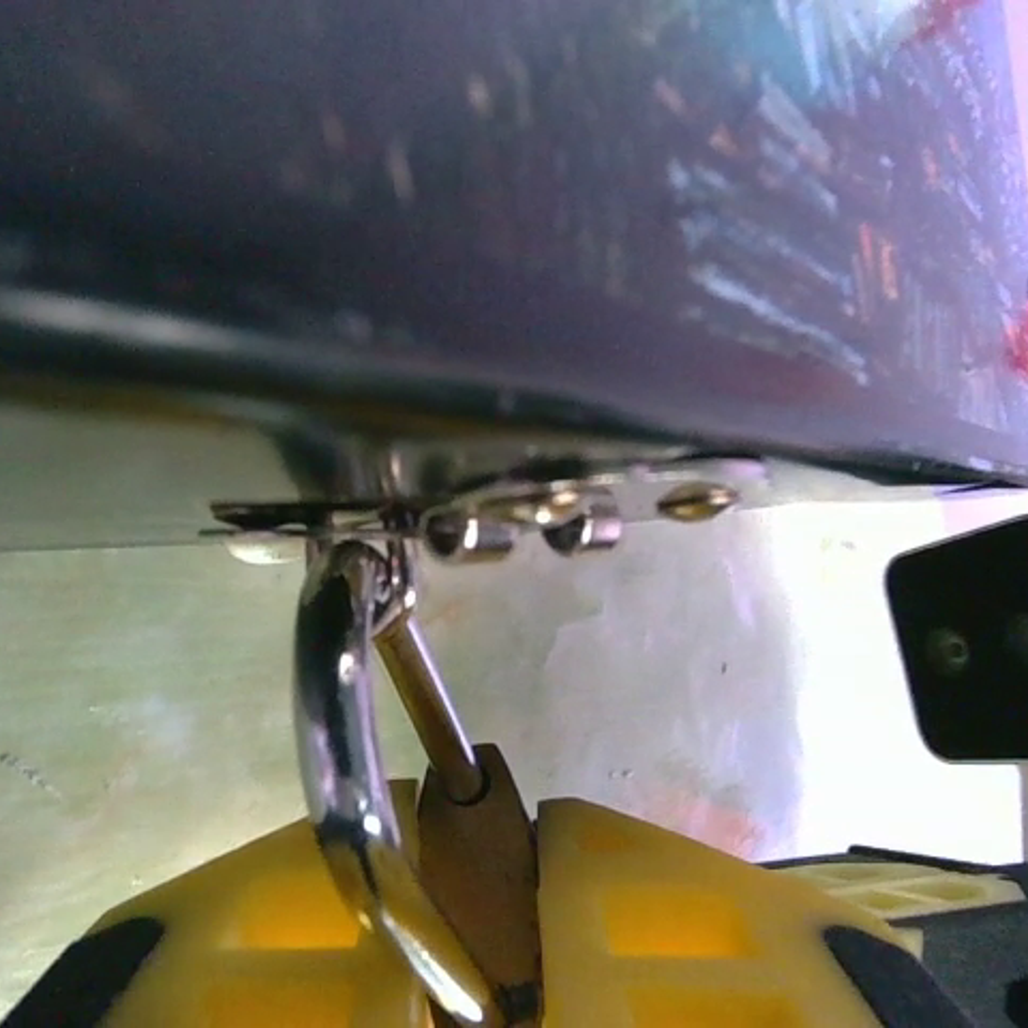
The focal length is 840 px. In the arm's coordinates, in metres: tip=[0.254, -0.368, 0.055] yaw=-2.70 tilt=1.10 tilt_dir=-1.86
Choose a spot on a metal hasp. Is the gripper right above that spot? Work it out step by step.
Metal hasp: at (356, 590)
Where the gripper would land: (260, 758)
Error right in the picture ≈ -0.035 m (as if seen from straight overhead; perspective puts the point's pixel right of the landing spot)
Error up in the picture ≈ 0.017 m
Picture right, in the arm's axes = (cos(yaw), sin(yaw)) = (cos(-2.70), sin(-2.70)) = (-0.904, -0.427)
Picture up, in the arm's axes = (-sin(yaw), cos(yaw)) = (0.427, -0.904)
Move = error right × picture right + error up × picture up = -0.035 × (-0.904, -0.427) + 0.017 × (0.427, -0.904) = (0.039, 0.000) m
New position = tip + move = (0.254, -0.368) + (0.039, 0.000) = (0.293, -0.368) m
Length of the move = √(0.039² + 0.000²) = 0.039 m
Lined up (within 0.02 m)? 0.039 ≥ 0.02, so no
